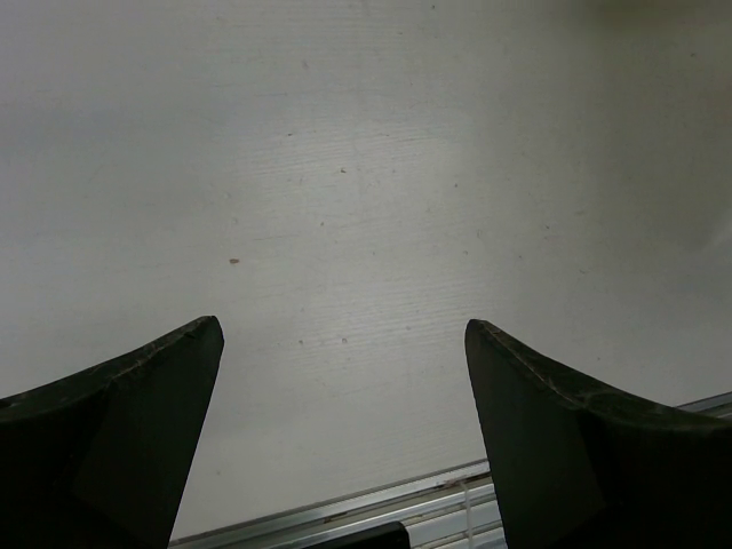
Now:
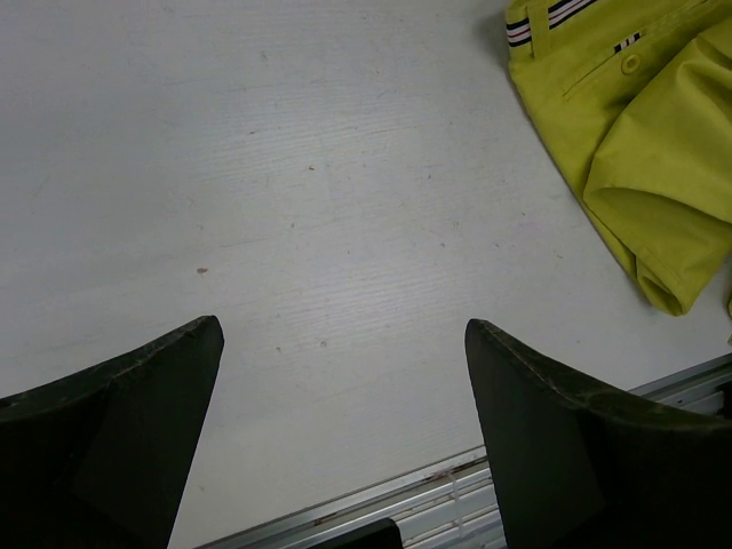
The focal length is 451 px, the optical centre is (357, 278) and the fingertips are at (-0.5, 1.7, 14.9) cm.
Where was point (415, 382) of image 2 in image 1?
[433, 386]
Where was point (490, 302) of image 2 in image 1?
[510, 312]
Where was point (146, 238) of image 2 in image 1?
[185, 227]
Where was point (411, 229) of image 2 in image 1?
[435, 234]
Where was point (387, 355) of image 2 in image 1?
[406, 356]
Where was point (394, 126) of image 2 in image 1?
[424, 135]
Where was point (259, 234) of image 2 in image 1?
[290, 230]
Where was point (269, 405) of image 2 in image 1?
[288, 397]
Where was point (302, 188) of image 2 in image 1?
[333, 189]
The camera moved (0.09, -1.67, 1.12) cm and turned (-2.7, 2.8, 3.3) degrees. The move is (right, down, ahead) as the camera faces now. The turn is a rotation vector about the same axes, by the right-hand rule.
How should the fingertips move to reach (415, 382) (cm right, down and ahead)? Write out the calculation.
Match in image 1: (433, 386)
Lens distortion: small
Without the rotation = (433, 386) rotated by (2.7, -2.8, -3.3) degrees = (415, 359)
Shift in y = 359 - 382 = -23 px
Pixels from centre = 359 - 278 = 81 px
Depth = (focal length · move down - pixels from centre · move ahead) / shift = (451 · (-1.67) - 81 · 1.12) / (-23) = (-753.17 - 90.72) / (-23) = -843.89 / (-23) = 36.7 cm
Right of the camera = (x - centre x) · depth / focal length = (415 - 357) · 36.7 / 451 = 4.7 cm
Down from the camera = (y - centre y) · depth / focal length = (382 - 278) · 36.7 / 451 = 8.5 cm
From the fingertips = (right, down, depth) - fingertips = (4.7, 8.5, 36.7) - (-0.5, 1.7, 14.9) = (5.2, 6.8, 21.8) cm
If I closed now, would that point be between the fingertips? no
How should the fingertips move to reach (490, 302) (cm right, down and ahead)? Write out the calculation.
Match in image 1: (510, 312)
Lens distortion: small
Without the rotation = (510, 312) rotated by (2.7, -2.8, -3.3) degrees = (487, 282)
Shift in y = 282 - 302 = -20 px
Pixels from centre = 282 - 278 = 4 px
Depth = (focal length · move down - pixels from centre · move ahead) / shift = (451 · (-1.67) - 4 · 1.12) / (-20) = (-753.17 - 4.48) / (-20) = -757.65 / (-20) = 37.9 cm
Right of the camera = (x - centre x) · depth / focal length = (490 - 357) · 37.9 / 451 = 11.2 cm
Down from the camera = (y - centre y) · depth / focal length = (302 - 278) · 37.9 / 451 = 2.0 cm
From the fingertips = (right, down, depth) - fingertips = (11.2, 2.0, 37.9) - (-0.5, 1.7, 14.9) = (11.7, 0.3, 23.0) cm
If I closed now, would that point be between the fingertips? no
